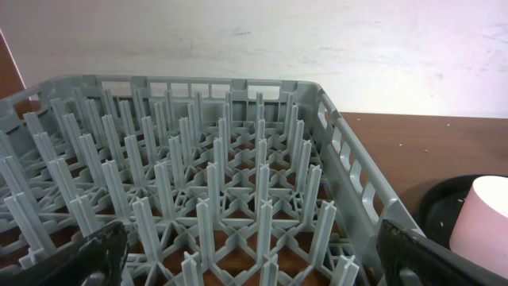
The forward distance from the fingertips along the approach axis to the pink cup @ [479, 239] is 0.109 metres.
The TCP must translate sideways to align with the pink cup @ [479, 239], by 0.215 metres right.
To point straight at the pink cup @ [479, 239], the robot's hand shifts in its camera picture down.
